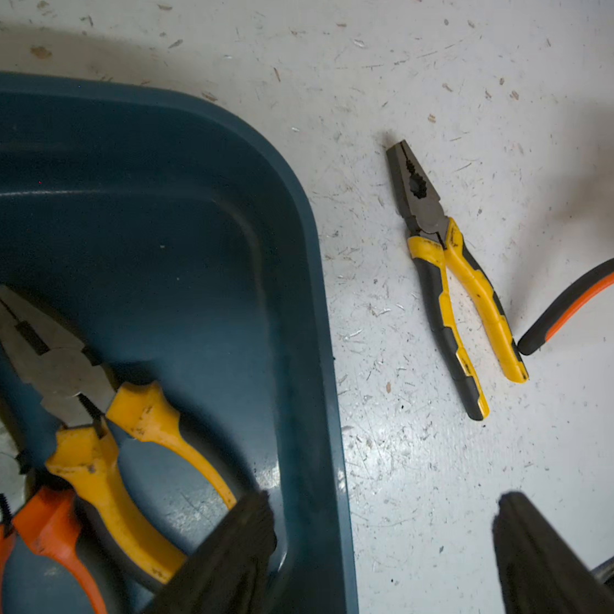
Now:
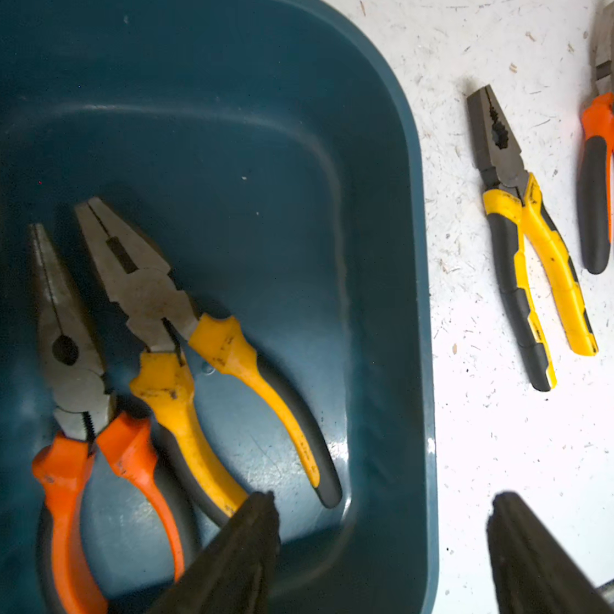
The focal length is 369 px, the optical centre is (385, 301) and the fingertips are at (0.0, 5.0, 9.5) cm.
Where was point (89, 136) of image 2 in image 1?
out of view
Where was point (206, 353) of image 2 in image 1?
[124, 424]
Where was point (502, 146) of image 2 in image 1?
[421, 195]
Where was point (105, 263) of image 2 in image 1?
[15, 347]
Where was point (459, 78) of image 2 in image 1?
[379, 132]
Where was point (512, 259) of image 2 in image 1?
[438, 300]
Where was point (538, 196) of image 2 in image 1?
[459, 239]
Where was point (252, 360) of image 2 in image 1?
[173, 425]
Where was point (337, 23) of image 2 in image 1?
[223, 120]
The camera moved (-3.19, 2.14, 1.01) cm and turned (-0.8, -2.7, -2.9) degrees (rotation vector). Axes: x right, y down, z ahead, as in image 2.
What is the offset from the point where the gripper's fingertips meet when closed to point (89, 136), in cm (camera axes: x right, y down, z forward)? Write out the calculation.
Match in image 1: out of view, so can't triangulate
Depth ~ 14.8 cm
Right of the camera ~ -11.9 cm
Down from the camera ~ -6.2 cm
From the fingertips = (right, down, depth) - fingertips = (-11.9, -6.2, 14.8) - (0.0, 5.0, 9.5) = (-11.9, -11.2, 5.3) cm
If I closed now, would that point be between the fingertips? no
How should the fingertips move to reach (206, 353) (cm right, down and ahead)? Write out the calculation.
Match in image 1: (124, 424)
Lens distortion: small
With the camera's turn undone = (124, 424) rotated by (0.8, 2.7, 2.9) degrees = (145, 402)
Shift in x = 145 - 206 = -61 px
Pixels from centre = 145 - 385 = -240 px
Depth = (focal length * move right - pixels from centre * move ahead) / shift = (369 * (-3.19) - (-240) * 1.01) / (-61) = (-1177.11 - (-242.4)) / (-61) = -934.71 / (-61) = 15.3 cm
Right of the camera ~ -7.5 cm
Down from the camera ~ 2.0 cm
From the fingertips = (right, down, depth) - fingertips = (-7.5, 2.0, 15.3) - (0.0, 5.0, 9.5) = (-7.5, -3.0, 5.8) cm
If I closed now, would that point be between the fingertips? no
